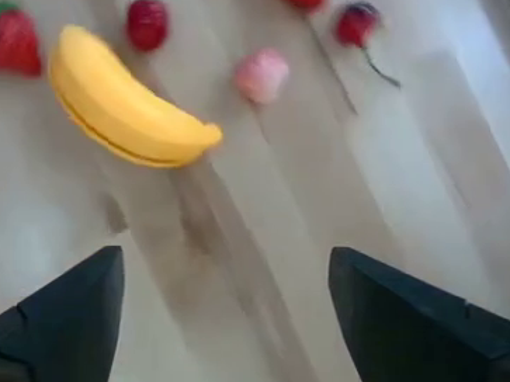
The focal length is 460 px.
Is the strawberry at 7,40's pixel column index in the image lower than the yellow banana's?
[a] yes
[b] no
a
Were the photo printed and hung upside down on a wall, which of the strawberry at 7,40 or the yellow banana would be seen nearer the ceiling?
[a] the yellow banana
[b] the strawberry
a
Is the yellow banana's center x pixel coordinate less than the strawberry at 7,40's?
[a] no
[b] yes
a
If a waterline drawn on the image rose steadily from its bottom edge, which of the strawberry at 7,40 or the yellow banana would it reach last?
[a] the yellow banana
[b] the strawberry
b
